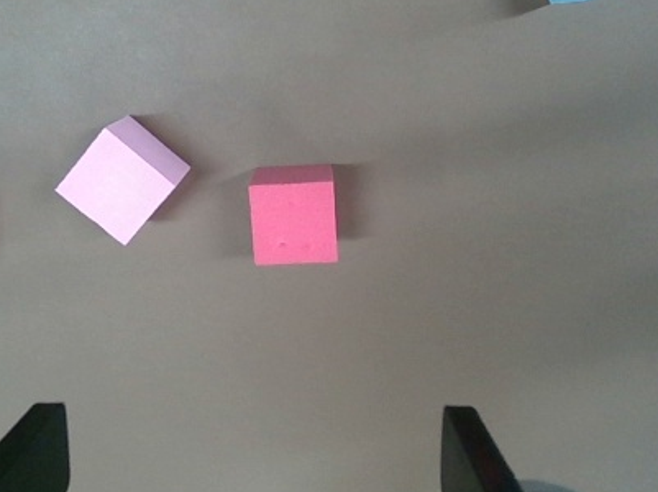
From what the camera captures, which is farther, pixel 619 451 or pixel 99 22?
pixel 619 451

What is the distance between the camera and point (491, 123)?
0.486 metres

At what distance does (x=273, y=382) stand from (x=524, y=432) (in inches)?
8.86

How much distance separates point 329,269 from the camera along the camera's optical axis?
1.725 feet

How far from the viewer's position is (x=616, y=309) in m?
0.540

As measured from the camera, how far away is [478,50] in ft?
1.534

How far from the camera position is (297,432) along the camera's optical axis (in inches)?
22.76

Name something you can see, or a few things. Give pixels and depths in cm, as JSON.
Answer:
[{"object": "red block", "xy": [294, 217], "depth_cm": 44.8}]

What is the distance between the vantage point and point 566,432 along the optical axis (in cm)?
58.0

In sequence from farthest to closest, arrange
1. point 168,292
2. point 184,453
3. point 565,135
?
point 184,453 → point 168,292 → point 565,135

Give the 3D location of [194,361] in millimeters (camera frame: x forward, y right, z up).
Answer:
(554, -117, -100)

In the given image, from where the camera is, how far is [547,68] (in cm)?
47.3

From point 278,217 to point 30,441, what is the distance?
0.325 m

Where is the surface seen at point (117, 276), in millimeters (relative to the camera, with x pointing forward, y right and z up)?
(526, -177, -25)

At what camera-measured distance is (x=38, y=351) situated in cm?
54.9

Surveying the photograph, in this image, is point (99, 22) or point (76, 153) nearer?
point (99, 22)

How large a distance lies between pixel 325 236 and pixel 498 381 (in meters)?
0.220

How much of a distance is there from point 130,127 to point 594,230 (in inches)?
14.60
